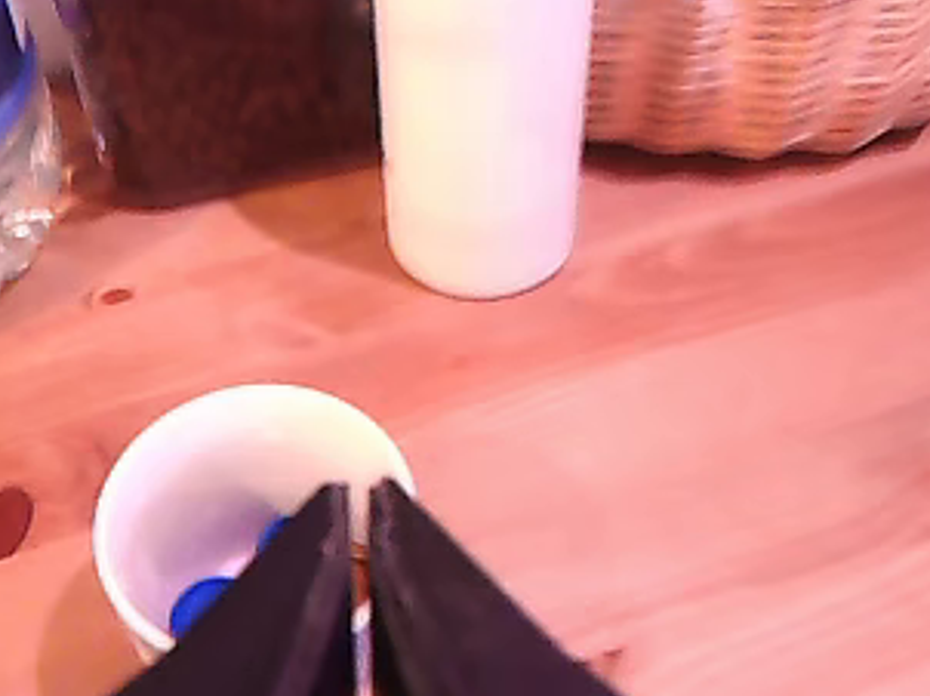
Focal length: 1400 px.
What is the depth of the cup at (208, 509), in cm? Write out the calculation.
Actual size ~ 8.2 cm
Opposite edges: (99, 569), (372, 421)
Size in pixels = sqrt((372 - 99)**2 + (569 - 421)**2) = 311 px
Distance = focal length * actual size / size in pixels = 1400 * 8.2 / 311 = 36.9 cm
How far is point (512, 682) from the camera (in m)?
0.092
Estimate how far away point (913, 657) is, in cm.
40.2
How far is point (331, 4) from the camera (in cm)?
51.6
